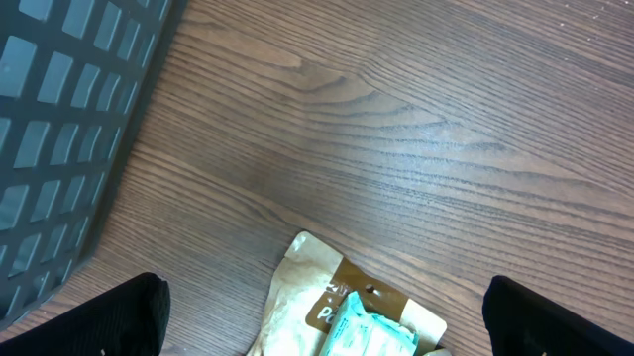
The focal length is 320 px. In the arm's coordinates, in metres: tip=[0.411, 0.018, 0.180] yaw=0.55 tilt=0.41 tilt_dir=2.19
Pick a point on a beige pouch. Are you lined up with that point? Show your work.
Beige pouch: pixel (315, 276)
Where the gripper would land: (323, 207)
Gap right in the picture ≈ -0.006 m
Gap up in the picture ≈ -0.055 m
Picture right, in the arm's axes = (cos(yaw), sin(yaw)) = (cos(0.55), sin(0.55)) = (0.853, 0.523)
Picture up, in the arm's axes = (-sin(yaw), cos(yaw)) = (-0.523, 0.853)
Move = gap right × picture right + gap up × picture up = -0.006 × (0.853, 0.523) + (-0.055) × (-0.523, 0.853) = (0.024, -0.050) m
Goal = tip + move = (0.411, 0.018) + (0.024, -0.050) = (0.435, -0.032) m
Length of the move = √(0.024² + (-0.050)²) = 0.055 m
Lined up (within 0.02 m)? 0.055 ≥ 0.02, so no
